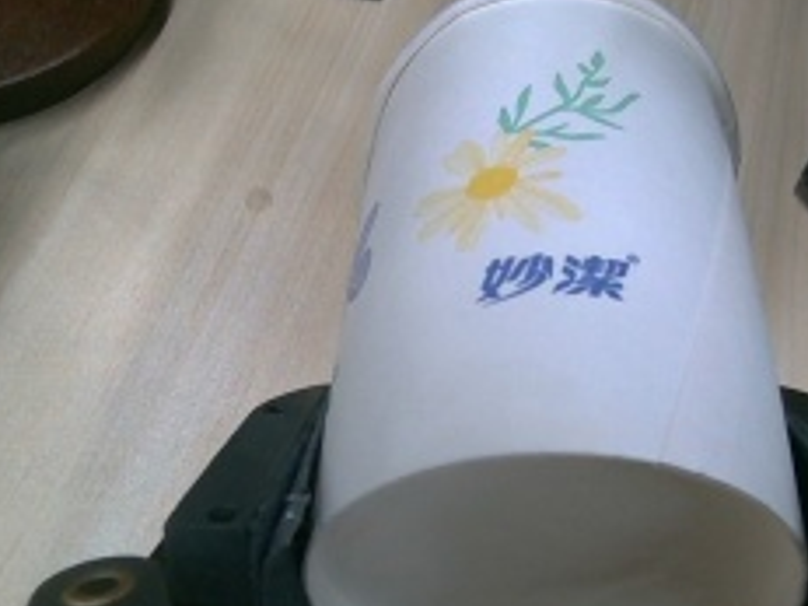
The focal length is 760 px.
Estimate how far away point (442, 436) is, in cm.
6.1
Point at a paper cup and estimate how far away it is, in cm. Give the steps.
Location: (557, 565)
Opposite edges: (349, 314), (775, 375)
Apparent size = √((775 - 349)² + (375 - 314)²) = 430 px
True size ≈ 4.3 cm
Distance = focal length · true size / apparent size = 760 · 4.3 / 430 = 7.6 cm
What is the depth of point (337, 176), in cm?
18.2
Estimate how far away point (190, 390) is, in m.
0.155
